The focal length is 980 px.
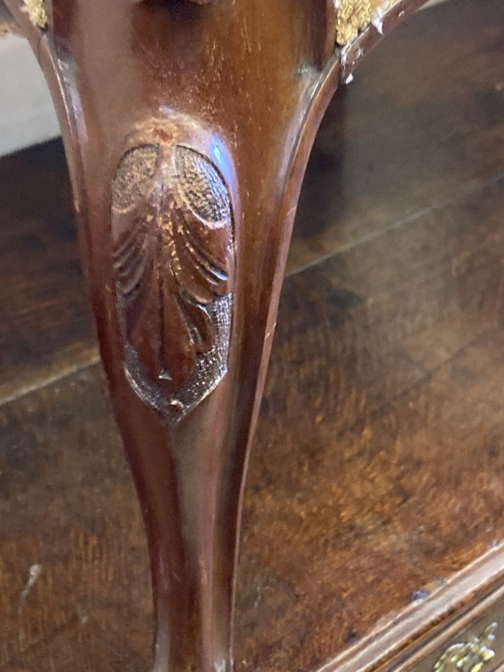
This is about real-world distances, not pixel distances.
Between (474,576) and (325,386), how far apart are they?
17cm

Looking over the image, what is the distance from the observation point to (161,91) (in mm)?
301

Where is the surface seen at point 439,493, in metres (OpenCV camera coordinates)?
(0.11, 0.10, 0.59)

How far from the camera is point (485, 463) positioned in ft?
2.02

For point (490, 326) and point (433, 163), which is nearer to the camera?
point (490, 326)

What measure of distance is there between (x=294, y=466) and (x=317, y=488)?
22 millimetres

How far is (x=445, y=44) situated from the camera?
105 centimetres

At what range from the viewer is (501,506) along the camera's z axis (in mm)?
585

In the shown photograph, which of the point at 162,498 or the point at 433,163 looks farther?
the point at 433,163

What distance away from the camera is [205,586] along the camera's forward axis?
1.27 ft

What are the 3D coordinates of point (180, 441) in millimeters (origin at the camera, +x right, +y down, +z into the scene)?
(-26, 38, 353)

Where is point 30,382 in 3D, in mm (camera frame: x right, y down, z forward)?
(-149, 31, 655)

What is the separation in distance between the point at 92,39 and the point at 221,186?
60mm

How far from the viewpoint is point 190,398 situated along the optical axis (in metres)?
0.34

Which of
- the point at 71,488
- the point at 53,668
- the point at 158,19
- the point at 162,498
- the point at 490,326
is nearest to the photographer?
the point at 158,19

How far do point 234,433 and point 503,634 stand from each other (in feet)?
1.13

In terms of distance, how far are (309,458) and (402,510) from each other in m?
0.07

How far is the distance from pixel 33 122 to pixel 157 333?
624mm

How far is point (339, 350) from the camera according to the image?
0.69 metres

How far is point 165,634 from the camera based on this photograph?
0.41 m

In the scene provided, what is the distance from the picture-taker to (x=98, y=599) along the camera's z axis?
52cm

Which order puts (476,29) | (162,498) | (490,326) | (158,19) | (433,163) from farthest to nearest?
(476,29) > (433,163) > (490,326) > (162,498) > (158,19)

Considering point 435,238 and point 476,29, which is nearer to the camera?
point 435,238
